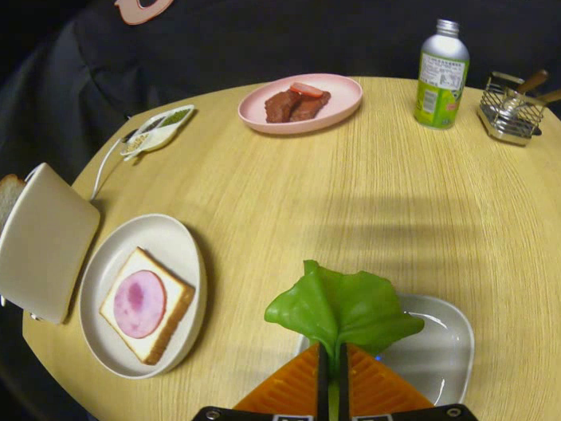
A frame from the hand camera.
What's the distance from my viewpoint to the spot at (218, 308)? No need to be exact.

0.23 meters.

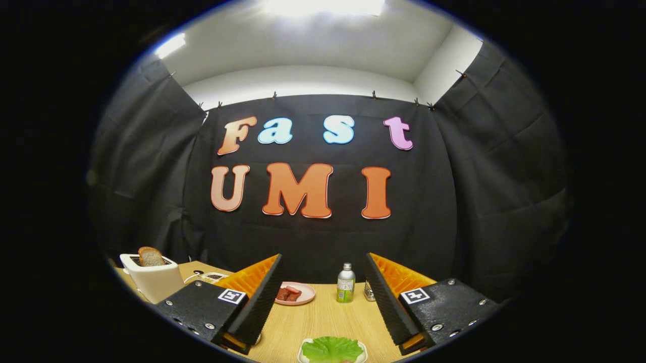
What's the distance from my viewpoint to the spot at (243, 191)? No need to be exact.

0.90 meters.

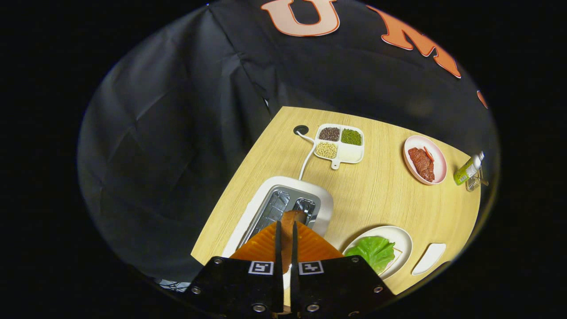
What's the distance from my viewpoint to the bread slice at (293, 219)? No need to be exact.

0.15 meters.

